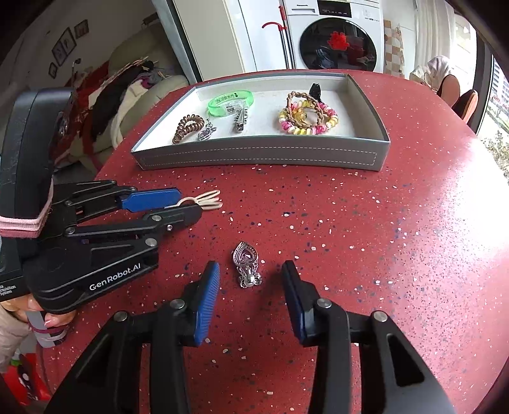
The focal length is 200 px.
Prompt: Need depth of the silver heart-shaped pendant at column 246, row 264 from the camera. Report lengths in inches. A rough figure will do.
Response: approx. 5 in

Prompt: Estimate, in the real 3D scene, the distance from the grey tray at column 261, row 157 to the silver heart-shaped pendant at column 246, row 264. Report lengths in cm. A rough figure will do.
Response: approx. 10 cm

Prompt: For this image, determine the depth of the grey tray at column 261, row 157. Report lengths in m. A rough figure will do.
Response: approx. 0.18 m

